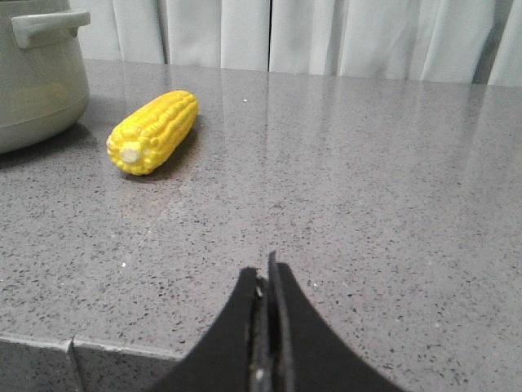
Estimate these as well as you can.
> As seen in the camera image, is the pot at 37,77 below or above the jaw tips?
The pot at 37,77 appears above the jaw tips in the camera image.
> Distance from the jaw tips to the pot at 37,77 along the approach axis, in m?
0.263m in the pointing direction.
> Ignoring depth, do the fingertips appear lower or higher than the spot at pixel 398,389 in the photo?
In the photo, the fingertips appear higher than the spot at pixel 398,389.
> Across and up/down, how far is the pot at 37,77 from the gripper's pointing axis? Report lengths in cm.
You'd move 19.7cm left and 3.6cm up.
